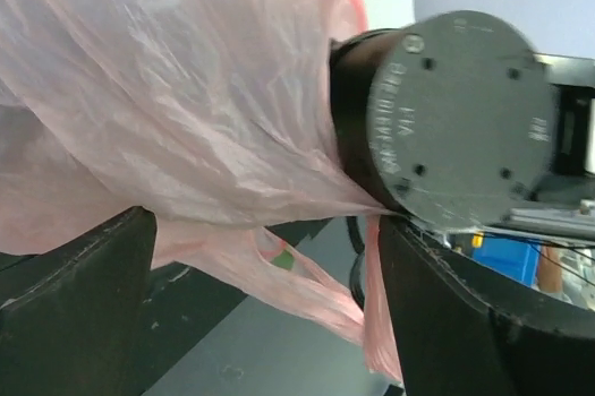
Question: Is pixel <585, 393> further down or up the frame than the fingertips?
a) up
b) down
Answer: b

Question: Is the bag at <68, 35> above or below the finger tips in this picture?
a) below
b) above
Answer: b

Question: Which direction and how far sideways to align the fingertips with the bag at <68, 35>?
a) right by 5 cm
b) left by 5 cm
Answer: b

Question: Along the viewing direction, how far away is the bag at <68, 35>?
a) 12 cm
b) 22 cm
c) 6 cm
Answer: a

